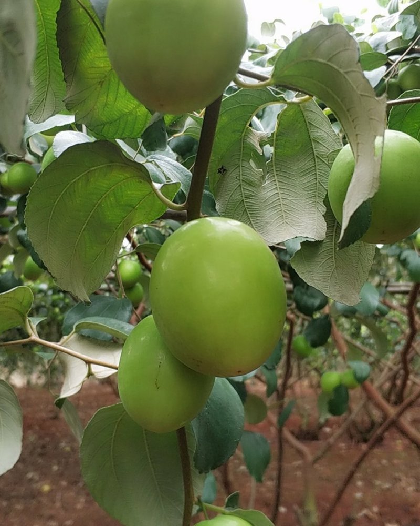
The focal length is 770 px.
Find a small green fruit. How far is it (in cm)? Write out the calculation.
Location: (158, 382)
Edges: (129, 333), (183, 425)
Size in the image = sqrt((183 - 129)^2 + (425 - 333)^2) = 107 px
Real size ≈ 4.0 cm
Distance from the camera = focal length * real size / size in the image = 770 * 4.0 / 107 = 28.8 cm
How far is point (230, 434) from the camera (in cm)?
37.8
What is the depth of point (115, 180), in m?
0.284
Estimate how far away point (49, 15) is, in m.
0.287
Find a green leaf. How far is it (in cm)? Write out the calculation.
Location: (343, 95)
Edges: (311, 30), (376, 191)
Size in the image = sqrt((376 - 311)^2 + (191 - 30)^2) = 174 px
Real size ≈ 5.3 cm
Distance from the camera = focal length * real size / size in the image = 770 * 5.3 / 174 = 23.5 cm
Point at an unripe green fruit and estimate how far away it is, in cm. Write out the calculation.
Location: (218, 296)
Edges: (199, 219), (235, 375)
Size in the image = sqrt((235 - 199)^2 + (375 - 219)^2) = 160 px
Real size ≈ 5.2 cm
Distance from the camera = focal length * real size / size in the image = 770 * 5.2 / 160 = 25.0 cm
